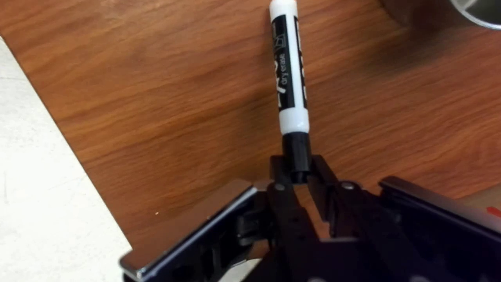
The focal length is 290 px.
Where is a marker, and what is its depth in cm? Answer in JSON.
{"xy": [289, 71], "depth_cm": 16.7}
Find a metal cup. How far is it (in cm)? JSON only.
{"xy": [455, 16], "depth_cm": 15.7}
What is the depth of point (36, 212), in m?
1.030
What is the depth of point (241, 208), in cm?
11.2
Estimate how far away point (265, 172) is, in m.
0.235
